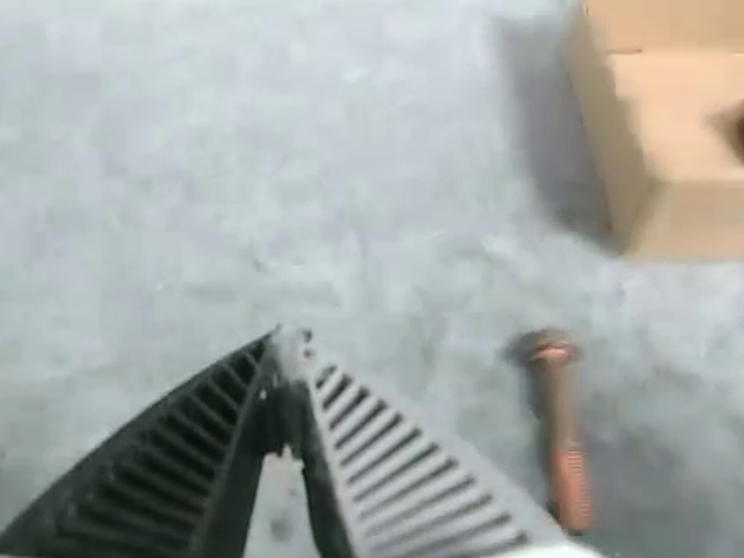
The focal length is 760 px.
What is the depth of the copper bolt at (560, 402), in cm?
28.5
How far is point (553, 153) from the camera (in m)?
0.36
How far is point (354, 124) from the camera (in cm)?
38.3
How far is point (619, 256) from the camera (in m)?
0.32
